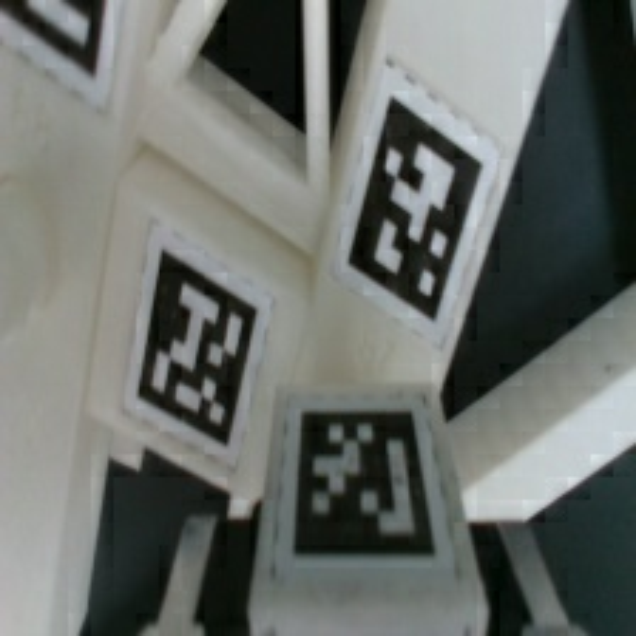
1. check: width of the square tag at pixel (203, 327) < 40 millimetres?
yes
